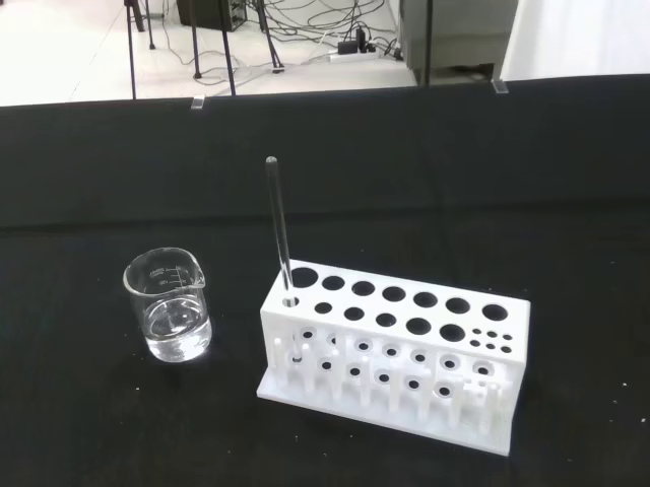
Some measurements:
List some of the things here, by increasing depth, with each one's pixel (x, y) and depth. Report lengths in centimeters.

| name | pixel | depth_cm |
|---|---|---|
| glass stirring rod | [271, 164] | 44.2 |
| white test tube rack | [444, 363] | 52.8 |
| glass beaker | [166, 285] | 62.8 |
| white power strip | [356, 57] | 279.5 |

